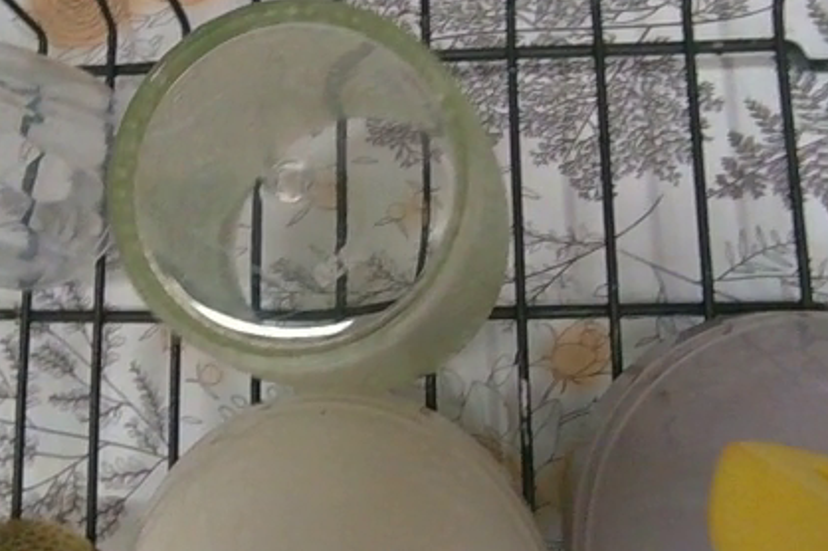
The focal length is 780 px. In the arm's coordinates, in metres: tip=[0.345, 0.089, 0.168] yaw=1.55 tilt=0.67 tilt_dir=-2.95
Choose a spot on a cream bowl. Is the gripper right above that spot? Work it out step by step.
Cream bowl: at (329, 510)
Where the gripper would land: (389, 425)
Error right in the image: about -0.012 m
Error up in the image: about -0.015 m
Image right, in the arm's axes = (cos(yaw), sin(yaw)) = (cos(1.55), sin(1.55)) = (0.021, 1.000)
Image up, in the arm's axes = (-sin(yaw), cos(yaw)) = (-1.000, 0.021)
Move = error right * image right + error up * image up = -0.012 * (0.021, 1.000) + (-0.015) * (-1.000, 0.021) = (0.015, -0.012) m
New position = tip + move = (0.345, 0.089) + (0.015, -0.012) = (0.360, 0.077) m
Length of the move = sqrt(0.015^2 + (-0.012)^2) = 0.019 m
Lined up (within 0.02 m)? 0.019 < 0.02, so yes
